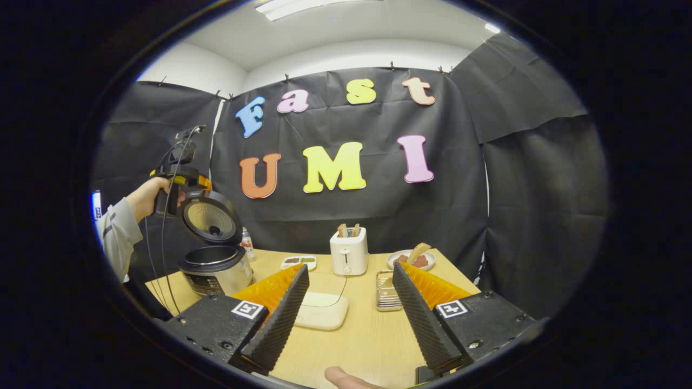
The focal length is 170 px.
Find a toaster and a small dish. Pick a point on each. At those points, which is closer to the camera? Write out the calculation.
Toaster: at (349, 254), depth ≈ 58.0 cm
Small dish: at (308, 260), depth ≈ 73.2 cm
Compare the depths: 58.0 < 73.2
Closer to the camera: toaster
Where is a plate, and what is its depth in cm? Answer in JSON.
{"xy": [392, 257], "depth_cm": 69.3}
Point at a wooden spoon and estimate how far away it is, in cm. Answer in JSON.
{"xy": [424, 246], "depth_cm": 38.5}
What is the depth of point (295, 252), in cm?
95.4
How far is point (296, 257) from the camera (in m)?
0.763
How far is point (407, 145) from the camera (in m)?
0.896
